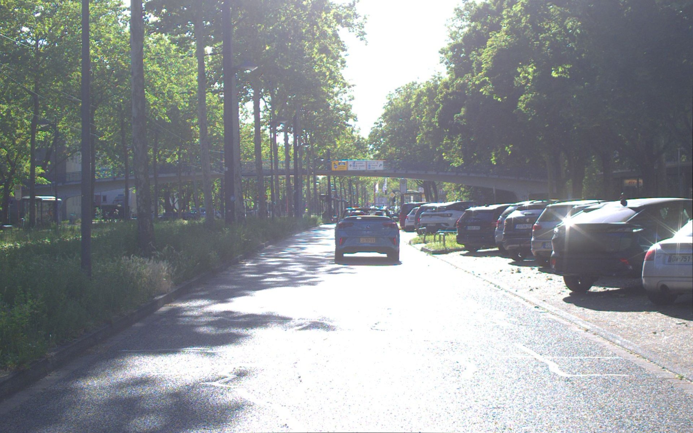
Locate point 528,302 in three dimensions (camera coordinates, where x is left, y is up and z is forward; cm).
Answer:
(-297, -145, 1987)

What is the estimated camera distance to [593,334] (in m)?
15.0

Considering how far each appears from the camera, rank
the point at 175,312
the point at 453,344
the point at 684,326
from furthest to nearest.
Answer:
1. the point at 175,312
2. the point at 684,326
3. the point at 453,344

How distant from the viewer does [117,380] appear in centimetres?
1086

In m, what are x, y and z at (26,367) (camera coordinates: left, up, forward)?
(2.57, -1.25, 10.03)

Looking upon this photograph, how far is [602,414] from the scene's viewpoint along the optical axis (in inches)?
362

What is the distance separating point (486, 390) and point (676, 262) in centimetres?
709

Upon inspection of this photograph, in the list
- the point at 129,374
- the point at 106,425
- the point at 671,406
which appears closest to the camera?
the point at 106,425

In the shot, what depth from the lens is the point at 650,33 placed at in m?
31.0

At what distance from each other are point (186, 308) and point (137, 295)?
2.25 meters

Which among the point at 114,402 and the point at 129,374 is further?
the point at 129,374

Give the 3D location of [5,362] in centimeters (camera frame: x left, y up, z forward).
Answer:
(286, -126, 1045)

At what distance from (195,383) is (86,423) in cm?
199

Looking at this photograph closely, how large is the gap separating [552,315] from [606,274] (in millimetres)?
1850

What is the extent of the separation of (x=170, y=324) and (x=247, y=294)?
533 cm

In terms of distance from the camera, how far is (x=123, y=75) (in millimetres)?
72658

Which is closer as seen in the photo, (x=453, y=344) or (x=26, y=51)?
(x=453, y=344)

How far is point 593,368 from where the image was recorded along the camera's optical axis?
11.7 metres

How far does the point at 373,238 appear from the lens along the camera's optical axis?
108ft

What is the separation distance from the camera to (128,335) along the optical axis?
14.3 m

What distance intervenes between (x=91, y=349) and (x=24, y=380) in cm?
246

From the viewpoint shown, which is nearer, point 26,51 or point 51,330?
point 51,330

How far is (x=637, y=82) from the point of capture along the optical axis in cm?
3088
